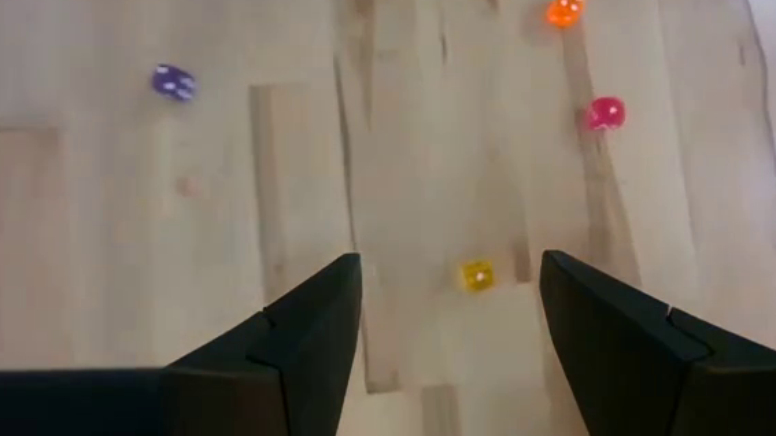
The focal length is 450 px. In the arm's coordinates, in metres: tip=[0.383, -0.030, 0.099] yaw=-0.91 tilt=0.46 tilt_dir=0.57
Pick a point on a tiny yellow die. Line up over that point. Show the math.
Tiny yellow die: at (477, 272)
Going straight down, the gripper lands at: (429, 262)
Error right in the image ≈ 0.024 m
Error up in the image ≈ -0.005 m
Image right, in the arm's axes = (cos(yaw), sin(yaw)) = (cos(-0.91), sin(-0.91)) = (0.614, -0.790)
Image up, in the arm's axes = (-sin(yaw), cos(yaw)) = (0.790, 0.614)
Move = error right × image right + error up × image up = 0.024 × (0.614, -0.790) + (-0.005) × (0.790, 0.614) = (0.011, -0.022) m
Goal = tip + move = (0.383, -0.030) + (0.011, -0.022) = (0.394, -0.052) m
Distance to move = √(0.011² + (-0.022)²) = 0.025 m
Lined up before the move (within 0.02 m)? 0.025 ≥ 0.02, so no
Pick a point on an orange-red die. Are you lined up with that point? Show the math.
Orange-red die: at (565, 10)
Going straight down, the gripper lands at: (429, 262)
Error right in the image ≈ 0.068 m
Error up in the image ≈ 0.128 m
Image right, in the arm's axes = (cos(yaw), sin(yaw)) = (cos(-0.91), sin(-0.91)) = (0.614, -0.790)
Image up, in the arm's axes = (-sin(yaw), cos(yaw)) = (0.790, 0.614)
Move = error right × image right + error up × image up = 0.068 × (0.614, -0.790) + 0.128 × (0.790, 0.614) = (0.143, 0.025) m
Goal = tip + move = (0.383, -0.030) + (0.143, 0.025) = (0.526, -0.005) m
Distance to move = √(0.143² + 0.025²) = 0.145 m
Lined up (within 0.02 m)? 0.145 ≥ 0.02, so no
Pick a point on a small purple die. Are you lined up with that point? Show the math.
Small purple die: at (172, 80)
Going straight down, the gripper lands at: (429, 262)
Error right in the image ≈ -0.121 m
Error up in the image ≈ 0.083 m
Image right, in the arm's axes = (cos(yaw), sin(yaw)) = (cos(-0.91), sin(-0.91)) = (0.614, -0.790)
Image up, in the arm's axes = (-sin(yaw), cos(yaw)) = (0.790, 0.614)
Move = error right × image right + error up × image up = -0.121 × (0.614, -0.790) + 0.083 × (0.790, 0.614) = (-0.009, 0.147) m
Goal = tip + move = (0.383, -0.030) + (-0.009, 0.147) = (0.374, 0.117) m
Distance to move = √((-0.009)² + 0.147²) = 0.147 m
Lined up (within 0.02 m)? 0.147 ≥ 0.02, so no
